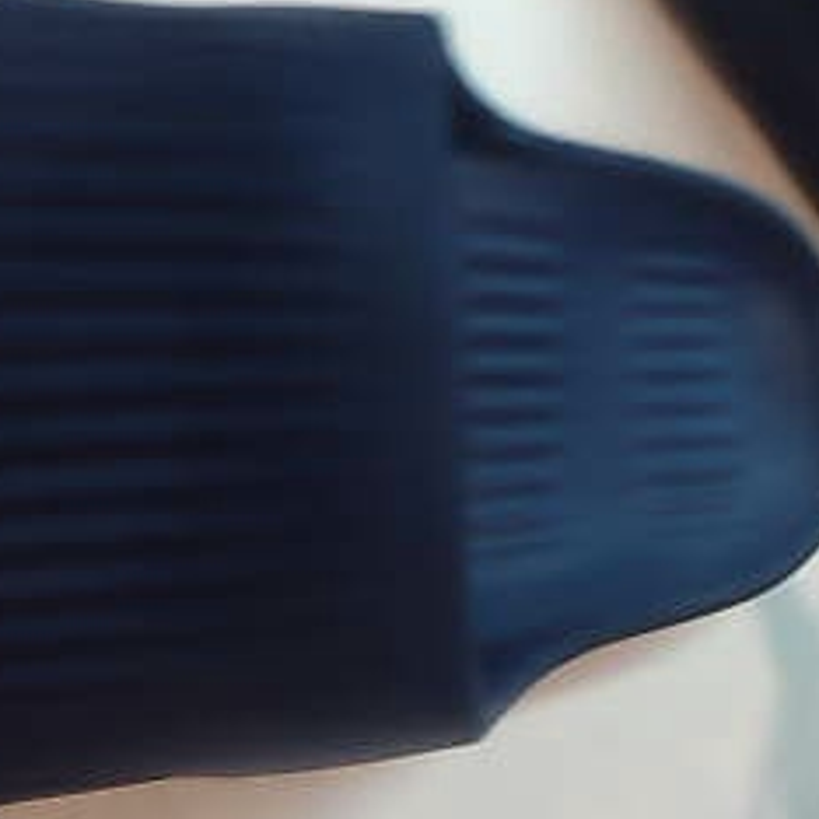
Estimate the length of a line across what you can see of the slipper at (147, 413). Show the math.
Physical span ~ 9.3 cm
Opposite edges: (147, 8), (147, 775)
Span in the image = 775 - 8 = 767 px
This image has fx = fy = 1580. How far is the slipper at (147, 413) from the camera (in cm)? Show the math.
Distance from the camera = focal length * physical span / span in the image = 1580 * 9.3 / 767 = 19.2 cm
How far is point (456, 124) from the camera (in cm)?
26.8
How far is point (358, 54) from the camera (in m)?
0.205
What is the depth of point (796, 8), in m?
0.330
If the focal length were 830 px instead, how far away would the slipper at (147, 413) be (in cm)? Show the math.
Distance from the camera = focal length * physical span / span in the image = 830 * 9.3 / 767 = 10.1 cm
